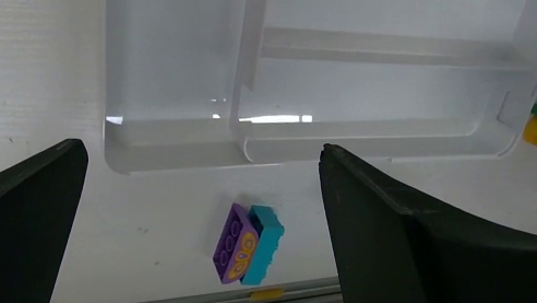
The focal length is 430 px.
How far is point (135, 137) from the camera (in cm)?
32.9
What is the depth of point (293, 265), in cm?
43.3
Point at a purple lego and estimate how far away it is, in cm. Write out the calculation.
Pixel: (236, 246)
Endpoints: (223, 282), (247, 215)
Size in pixels = √((247 - 223)² + (282 - 215)²) = 71 px
True size ≈ 6.4 cm
Distance = focal length · true size / size in pixels = 430 · 6.4 / 71 = 38.8 cm
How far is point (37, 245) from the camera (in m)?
0.112
